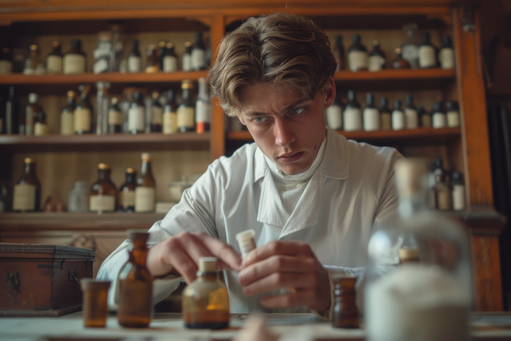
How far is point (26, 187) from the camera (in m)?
2.373
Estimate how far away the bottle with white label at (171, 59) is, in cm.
240.6
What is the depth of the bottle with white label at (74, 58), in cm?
243.2
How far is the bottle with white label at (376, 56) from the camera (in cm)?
236.7
